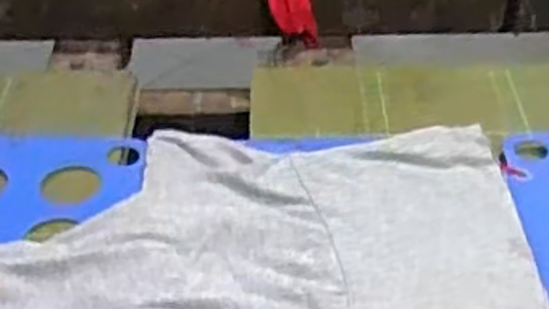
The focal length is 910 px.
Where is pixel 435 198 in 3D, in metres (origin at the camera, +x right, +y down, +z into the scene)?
(0.098, 0.027, 0.552)

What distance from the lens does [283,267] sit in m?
0.506

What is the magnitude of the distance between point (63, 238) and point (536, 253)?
281mm

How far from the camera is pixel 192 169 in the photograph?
574mm

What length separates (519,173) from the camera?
58.9 centimetres

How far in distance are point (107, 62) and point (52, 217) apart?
235 millimetres

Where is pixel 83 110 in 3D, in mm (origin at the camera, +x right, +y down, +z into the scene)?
(-137, -31, 657)

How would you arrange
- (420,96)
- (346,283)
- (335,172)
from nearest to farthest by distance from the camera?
(346,283) → (335,172) → (420,96)

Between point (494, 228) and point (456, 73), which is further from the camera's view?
point (456, 73)

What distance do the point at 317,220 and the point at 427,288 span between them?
80mm

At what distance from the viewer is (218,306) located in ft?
1.577

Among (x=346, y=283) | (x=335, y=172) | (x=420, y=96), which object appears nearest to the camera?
(x=346, y=283)

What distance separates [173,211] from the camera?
21.34 inches

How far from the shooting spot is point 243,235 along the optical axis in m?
0.521

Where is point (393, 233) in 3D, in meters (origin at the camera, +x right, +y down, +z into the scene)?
(0.069, 0.046, 0.528)

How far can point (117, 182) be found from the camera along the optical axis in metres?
0.593

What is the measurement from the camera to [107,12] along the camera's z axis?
0.776 meters

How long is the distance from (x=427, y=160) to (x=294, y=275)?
0.437 feet

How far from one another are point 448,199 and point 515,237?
4.7cm

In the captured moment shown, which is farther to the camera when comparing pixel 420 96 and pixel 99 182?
pixel 420 96

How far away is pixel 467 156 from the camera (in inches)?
23.02

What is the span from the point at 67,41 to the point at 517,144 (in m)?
0.385
